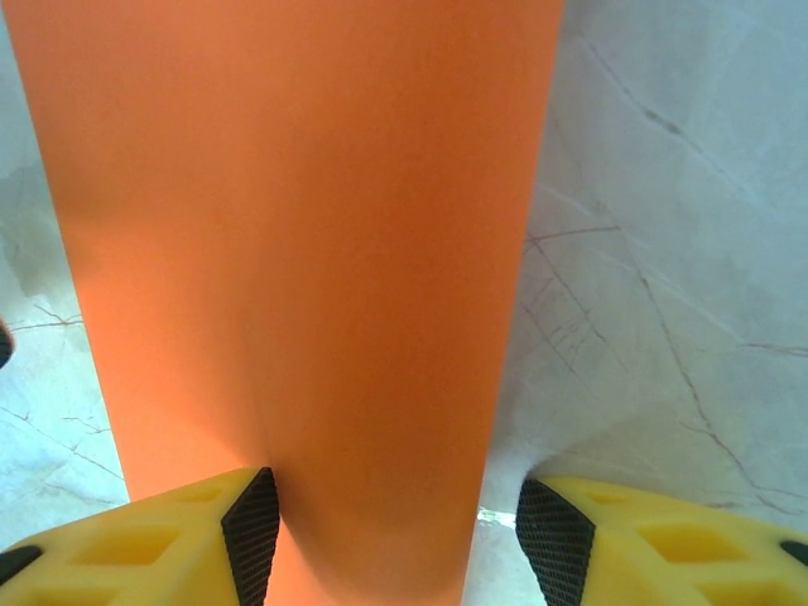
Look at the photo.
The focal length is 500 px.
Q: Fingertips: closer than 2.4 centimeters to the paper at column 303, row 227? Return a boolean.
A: False
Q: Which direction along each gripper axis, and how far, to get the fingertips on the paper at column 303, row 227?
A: 1.7 centimeters to the left / 4.9 centimeters up / 0.9 centimeters forward
